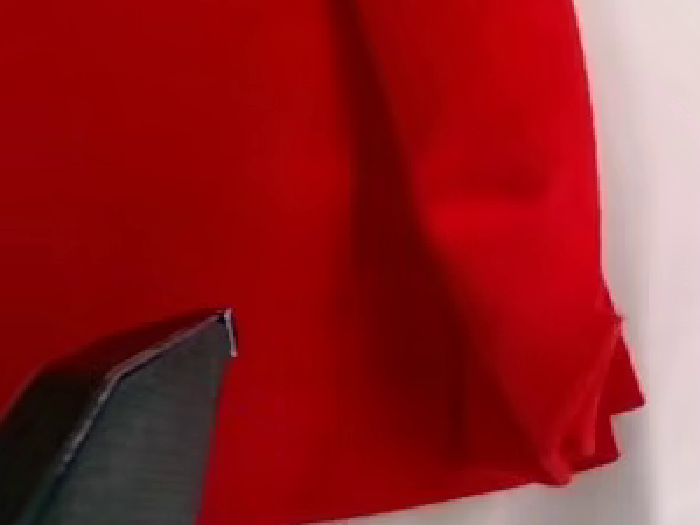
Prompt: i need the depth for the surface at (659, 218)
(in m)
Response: Approx. 0.140 m

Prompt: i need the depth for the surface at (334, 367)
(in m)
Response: Approx. 0.125 m

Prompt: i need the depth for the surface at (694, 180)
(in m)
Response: Approx. 0.144 m

